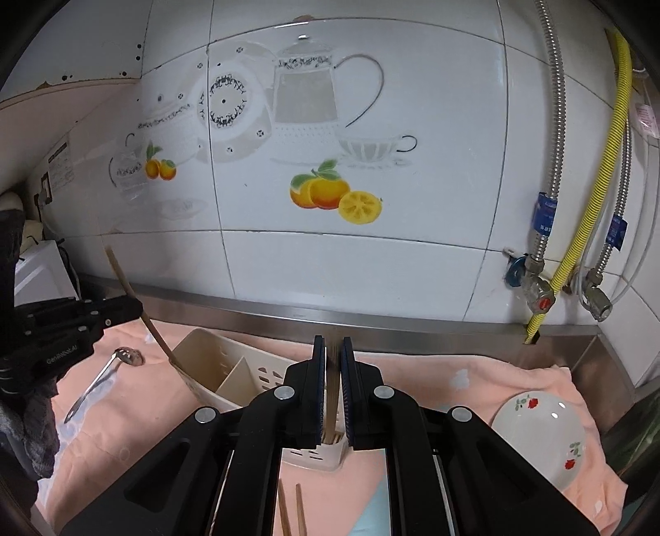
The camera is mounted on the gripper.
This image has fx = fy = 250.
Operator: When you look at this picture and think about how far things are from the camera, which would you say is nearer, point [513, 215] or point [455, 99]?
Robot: Point [455, 99].
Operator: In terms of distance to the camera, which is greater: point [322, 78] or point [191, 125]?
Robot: Point [191, 125].
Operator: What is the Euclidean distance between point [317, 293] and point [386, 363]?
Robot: 0.134 meters.
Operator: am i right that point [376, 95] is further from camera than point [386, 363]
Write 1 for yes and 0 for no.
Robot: 0
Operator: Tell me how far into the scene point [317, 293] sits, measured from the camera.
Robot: 0.332 meters.
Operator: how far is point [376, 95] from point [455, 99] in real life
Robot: 0.079 meters.
